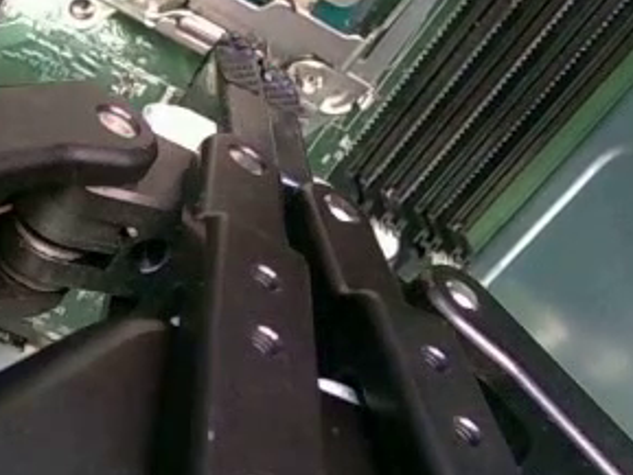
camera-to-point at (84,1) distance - 18 centimeters.
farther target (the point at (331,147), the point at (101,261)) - The point at (331,147).
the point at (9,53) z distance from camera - 19 centimeters.
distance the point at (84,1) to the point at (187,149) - 7 centimeters.
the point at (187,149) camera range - 13 centimeters.
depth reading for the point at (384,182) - 21 centimeters.
